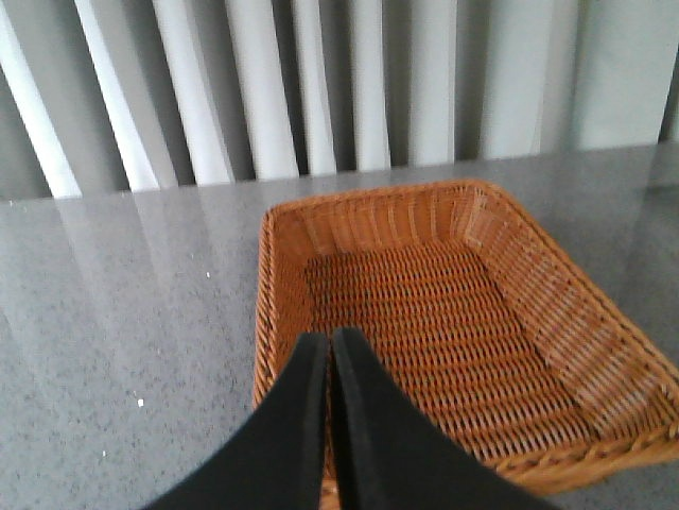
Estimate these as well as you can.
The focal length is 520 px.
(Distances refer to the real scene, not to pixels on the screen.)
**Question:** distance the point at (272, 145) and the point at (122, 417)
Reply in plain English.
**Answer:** 17.4 inches or so.

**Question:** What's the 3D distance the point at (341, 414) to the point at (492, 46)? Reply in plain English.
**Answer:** 27.4 inches

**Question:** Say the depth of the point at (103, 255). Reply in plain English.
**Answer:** 23.5 inches from the camera.

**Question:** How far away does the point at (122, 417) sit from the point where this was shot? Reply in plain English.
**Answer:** Depth: 15.3 inches.

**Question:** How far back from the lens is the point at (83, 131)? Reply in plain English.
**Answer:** About 28.2 inches.

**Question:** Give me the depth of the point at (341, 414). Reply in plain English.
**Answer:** 3.5 inches.

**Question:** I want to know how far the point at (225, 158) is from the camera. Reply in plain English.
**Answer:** Approximately 28.9 inches.

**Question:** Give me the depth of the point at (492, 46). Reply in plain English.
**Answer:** 27.4 inches.

